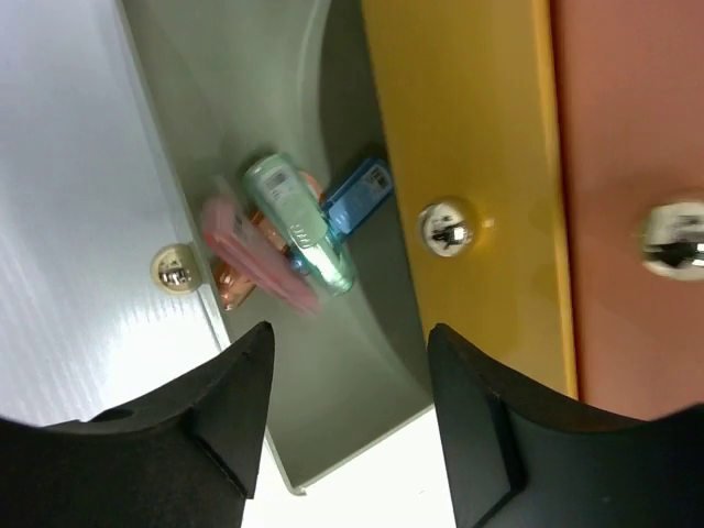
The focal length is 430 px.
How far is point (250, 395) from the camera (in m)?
0.112
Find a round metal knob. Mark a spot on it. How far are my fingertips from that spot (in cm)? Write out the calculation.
Where the fingertips would meet: at (351, 332), depth ≈ 14.9 cm
Round metal knob: at (673, 233), depth ≈ 9.5 cm
Forward = object depth − fingertip depth = 9.5 − 14.9 = -5.4 cm
Right of the fingertips ≈ 7.3 cm
Down from the fingertips ≈ -2.9 cm
Distance = √(forward² + right² + down²) = √((-5.4)² + 7.3² + (-2.9)²) = 9.5 cm
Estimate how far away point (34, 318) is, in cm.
21.3
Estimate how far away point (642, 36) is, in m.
0.098
